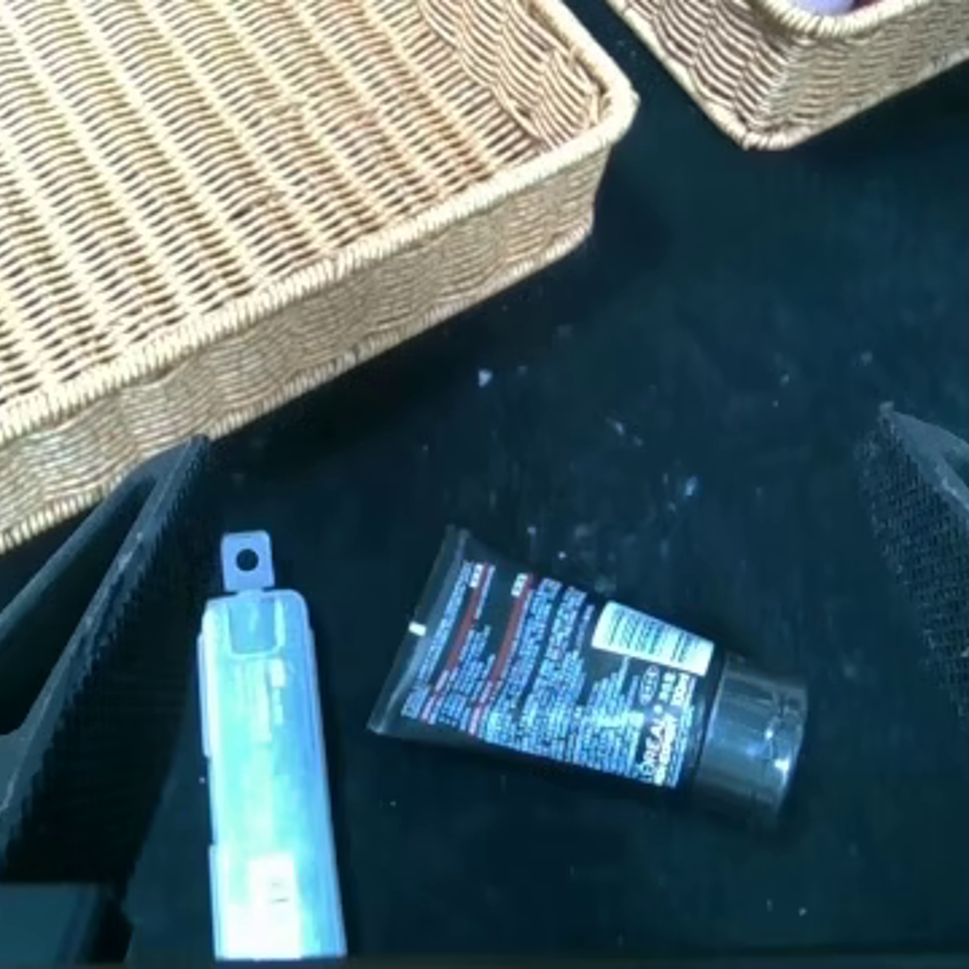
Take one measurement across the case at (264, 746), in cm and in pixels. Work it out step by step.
Actual size ≈ 3.7 cm
Edge pixels: (202, 752), (323, 742)
Apparent size = √((323 - 202)² + (752 - 742)²) = 121 px
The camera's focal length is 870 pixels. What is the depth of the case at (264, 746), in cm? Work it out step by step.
Depth = focal length × actual size / apparent size = 870 × 3.7 / 121 = 26.6 cm
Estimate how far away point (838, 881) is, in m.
0.282
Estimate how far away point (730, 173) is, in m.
0.399
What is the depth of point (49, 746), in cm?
7.2
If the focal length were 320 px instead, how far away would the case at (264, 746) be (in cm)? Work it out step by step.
Depth = focal length × actual size / apparent size = 320 × 3.7 / 121 = 9.8 cm
